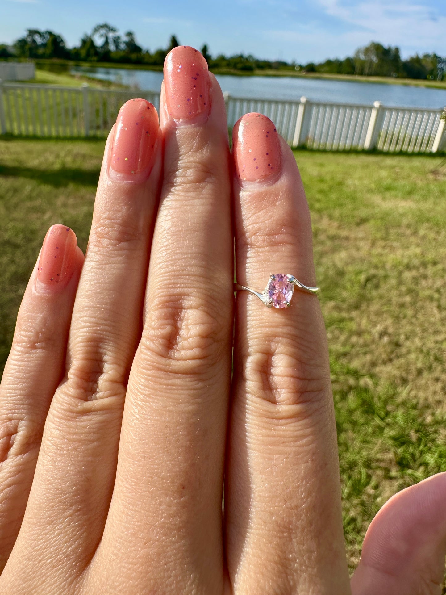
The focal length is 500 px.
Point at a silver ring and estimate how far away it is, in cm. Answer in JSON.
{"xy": [277, 290], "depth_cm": 10.2}
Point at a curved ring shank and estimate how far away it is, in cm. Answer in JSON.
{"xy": [265, 294], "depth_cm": 10.2}
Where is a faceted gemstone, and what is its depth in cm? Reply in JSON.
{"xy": [280, 290], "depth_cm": 10.2}
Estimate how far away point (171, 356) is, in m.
0.104
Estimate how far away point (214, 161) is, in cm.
10.9
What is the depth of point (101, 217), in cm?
11.2
